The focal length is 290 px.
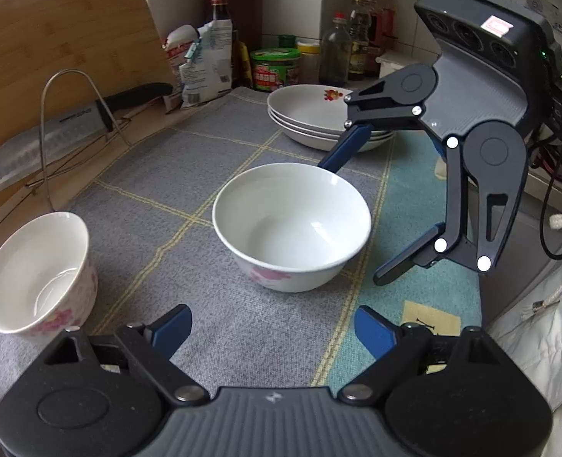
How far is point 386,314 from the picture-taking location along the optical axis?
197 millimetres

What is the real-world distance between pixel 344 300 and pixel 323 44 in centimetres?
55.9

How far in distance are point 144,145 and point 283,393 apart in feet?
1.276

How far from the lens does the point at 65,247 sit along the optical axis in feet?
0.625

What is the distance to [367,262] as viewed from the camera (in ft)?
0.764

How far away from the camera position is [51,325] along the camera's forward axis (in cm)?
12.9

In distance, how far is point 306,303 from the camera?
0.665 ft

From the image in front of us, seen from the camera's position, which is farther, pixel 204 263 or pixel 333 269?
pixel 204 263

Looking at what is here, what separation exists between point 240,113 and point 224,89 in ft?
0.290

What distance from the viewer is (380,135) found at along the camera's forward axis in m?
0.320

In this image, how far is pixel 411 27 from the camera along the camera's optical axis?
0.732 meters

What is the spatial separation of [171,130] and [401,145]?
345 millimetres

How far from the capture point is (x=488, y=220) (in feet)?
0.392

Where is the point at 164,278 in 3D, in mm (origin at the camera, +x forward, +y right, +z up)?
(211, -92, -39)

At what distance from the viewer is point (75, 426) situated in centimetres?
3.4

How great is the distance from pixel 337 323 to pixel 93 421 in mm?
174

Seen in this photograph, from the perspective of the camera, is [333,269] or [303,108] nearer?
[333,269]

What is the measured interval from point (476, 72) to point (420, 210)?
17.7 cm

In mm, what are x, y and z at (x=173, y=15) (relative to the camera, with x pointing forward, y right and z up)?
(425, -209, 427)

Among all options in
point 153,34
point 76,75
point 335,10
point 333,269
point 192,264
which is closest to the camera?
point 333,269

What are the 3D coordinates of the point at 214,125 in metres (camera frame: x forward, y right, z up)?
(0.404, -0.099, 0.155)

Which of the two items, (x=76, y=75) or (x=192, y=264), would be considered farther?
(x=76, y=75)

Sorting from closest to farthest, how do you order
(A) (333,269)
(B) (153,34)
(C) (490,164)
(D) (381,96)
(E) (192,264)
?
1. (C) (490,164)
2. (A) (333,269)
3. (D) (381,96)
4. (E) (192,264)
5. (B) (153,34)
